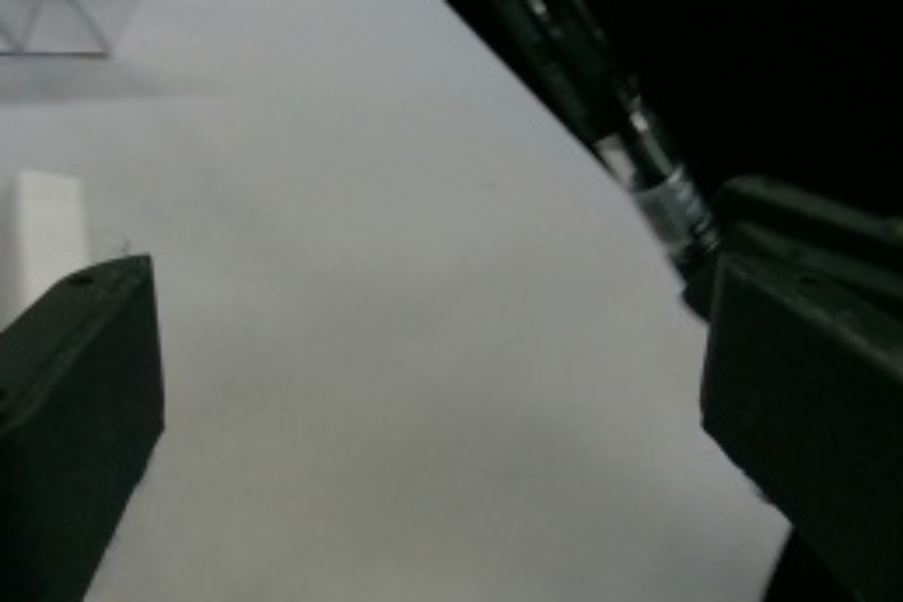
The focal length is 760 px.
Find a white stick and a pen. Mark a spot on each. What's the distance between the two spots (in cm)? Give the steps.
White stick: pixel (50, 232), depth ≈ 20.6 cm
Pen: pixel (561, 19), depth ≈ 13.1 cm
Gap in the image plane ≈ 12.5 cm
Depth gap = 20.6 − 13.1 = 7.5 cm
Total distance = √(gap in the image plane² + depth gap²) = √(12.5² + 7.5²) = 14.6 cm
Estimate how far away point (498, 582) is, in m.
0.238
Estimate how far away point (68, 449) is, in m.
0.071
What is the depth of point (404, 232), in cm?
34.3
